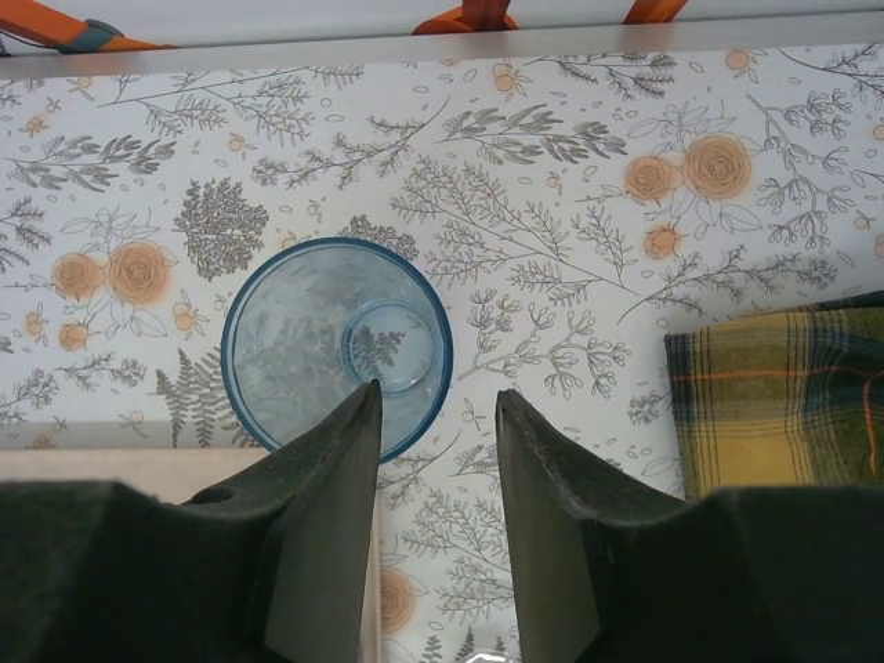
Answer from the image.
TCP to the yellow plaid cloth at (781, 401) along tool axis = 7.3 cm
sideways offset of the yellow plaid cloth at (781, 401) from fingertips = 17.7 cm right
